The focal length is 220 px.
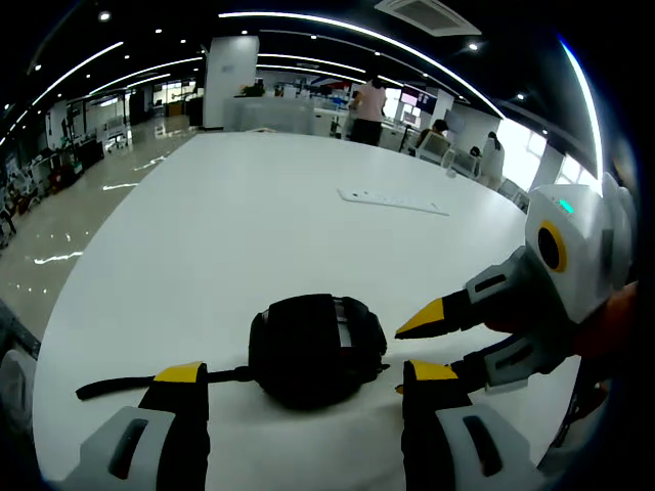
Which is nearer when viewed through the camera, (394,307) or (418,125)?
(394,307)

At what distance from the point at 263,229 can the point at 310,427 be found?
239 millimetres

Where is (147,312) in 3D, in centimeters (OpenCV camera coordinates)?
(-16.7, 5.3, 16.4)

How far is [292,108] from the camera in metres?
0.835

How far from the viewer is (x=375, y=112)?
7.890ft

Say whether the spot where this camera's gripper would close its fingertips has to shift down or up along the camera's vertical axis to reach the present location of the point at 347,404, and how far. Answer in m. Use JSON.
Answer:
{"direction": "down", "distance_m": 0.059}

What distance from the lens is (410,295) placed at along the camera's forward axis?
246mm

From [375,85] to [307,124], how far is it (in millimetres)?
2310

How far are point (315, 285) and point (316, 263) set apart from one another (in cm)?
3.5

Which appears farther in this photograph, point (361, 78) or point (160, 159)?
point (361, 78)

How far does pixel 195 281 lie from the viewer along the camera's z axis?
0.672 ft

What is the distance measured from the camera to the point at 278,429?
0.404 ft

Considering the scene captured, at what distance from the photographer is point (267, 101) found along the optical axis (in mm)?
776

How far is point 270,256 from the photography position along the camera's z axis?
25.2 cm

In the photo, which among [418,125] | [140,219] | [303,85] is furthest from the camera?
[303,85]

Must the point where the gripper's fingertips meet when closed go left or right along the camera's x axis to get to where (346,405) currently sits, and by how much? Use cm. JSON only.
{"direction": "right", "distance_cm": 2.2}

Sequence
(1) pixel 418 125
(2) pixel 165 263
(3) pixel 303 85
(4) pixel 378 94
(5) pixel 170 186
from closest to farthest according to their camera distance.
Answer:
(2) pixel 165 263, (5) pixel 170 186, (4) pixel 378 94, (1) pixel 418 125, (3) pixel 303 85

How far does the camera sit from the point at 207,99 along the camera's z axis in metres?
3.296

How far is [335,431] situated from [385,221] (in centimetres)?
32.7

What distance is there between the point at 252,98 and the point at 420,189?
0.802 meters

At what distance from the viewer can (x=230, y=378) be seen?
0.144 metres

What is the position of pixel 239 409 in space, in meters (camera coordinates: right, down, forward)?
(-0.057, 0.114, 0.128)

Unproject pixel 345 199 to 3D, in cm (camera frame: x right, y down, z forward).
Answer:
(5.6, -11.0, 39.3)

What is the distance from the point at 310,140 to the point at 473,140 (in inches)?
248.60

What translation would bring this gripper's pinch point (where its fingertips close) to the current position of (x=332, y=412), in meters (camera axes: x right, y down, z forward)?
(0.010, 0.062, 0.023)

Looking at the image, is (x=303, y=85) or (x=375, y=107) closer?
(x=375, y=107)

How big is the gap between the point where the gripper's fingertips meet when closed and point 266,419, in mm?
75
